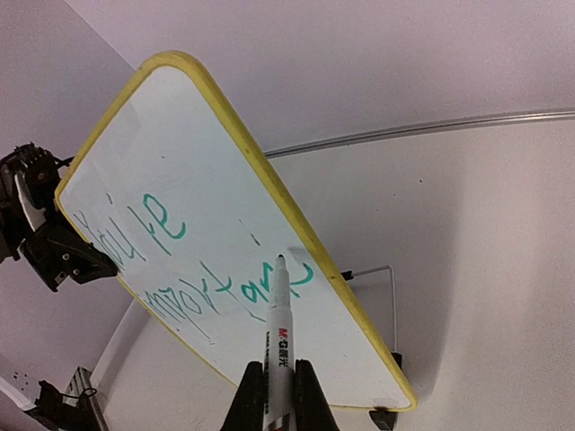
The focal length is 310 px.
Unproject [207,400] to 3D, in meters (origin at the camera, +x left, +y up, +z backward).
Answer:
(0.105, -0.265, -0.385)

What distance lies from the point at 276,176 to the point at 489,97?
16.95 inches

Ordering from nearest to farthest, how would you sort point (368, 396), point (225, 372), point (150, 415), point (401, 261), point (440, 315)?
point (368, 396)
point (440, 315)
point (225, 372)
point (401, 261)
point (150, 415)

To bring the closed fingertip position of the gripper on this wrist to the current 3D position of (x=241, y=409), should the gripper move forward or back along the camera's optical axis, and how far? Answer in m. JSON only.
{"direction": "back", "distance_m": 0.029}

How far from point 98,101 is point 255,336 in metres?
0.784

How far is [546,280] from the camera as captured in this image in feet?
0.691

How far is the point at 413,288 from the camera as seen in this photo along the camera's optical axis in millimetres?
306

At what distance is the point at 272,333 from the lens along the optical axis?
10.6cm

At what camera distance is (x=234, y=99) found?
67.4cm

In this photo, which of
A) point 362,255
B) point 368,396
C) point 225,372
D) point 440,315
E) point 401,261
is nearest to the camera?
point 368,396

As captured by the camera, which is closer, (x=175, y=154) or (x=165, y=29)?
(x=175, y=154)

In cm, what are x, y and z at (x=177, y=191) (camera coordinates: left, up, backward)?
(5.3, 1.3, -15.3)

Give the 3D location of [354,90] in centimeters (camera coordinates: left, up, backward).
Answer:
(-13.0, 22.1, -50.1)

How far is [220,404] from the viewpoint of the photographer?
36.6 centimetres

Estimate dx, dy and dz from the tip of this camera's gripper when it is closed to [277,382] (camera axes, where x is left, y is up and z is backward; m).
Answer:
(0.003, 0.000, 0.008)

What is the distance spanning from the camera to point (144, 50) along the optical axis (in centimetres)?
66.4

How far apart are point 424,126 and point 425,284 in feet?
0.921

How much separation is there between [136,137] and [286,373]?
0.415 feet

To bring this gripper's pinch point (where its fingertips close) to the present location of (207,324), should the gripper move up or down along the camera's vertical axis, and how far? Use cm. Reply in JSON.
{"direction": "down", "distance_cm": 3.8}

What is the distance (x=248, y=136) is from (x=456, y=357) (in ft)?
0.861

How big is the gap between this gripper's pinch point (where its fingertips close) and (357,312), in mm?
76

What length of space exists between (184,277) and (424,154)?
1.214 ft

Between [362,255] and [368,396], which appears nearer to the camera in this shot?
[368,396]

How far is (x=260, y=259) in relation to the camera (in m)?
0.162

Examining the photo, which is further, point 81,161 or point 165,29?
point 165,29

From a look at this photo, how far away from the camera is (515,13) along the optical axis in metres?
0.248

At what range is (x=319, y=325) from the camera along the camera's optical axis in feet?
0.586
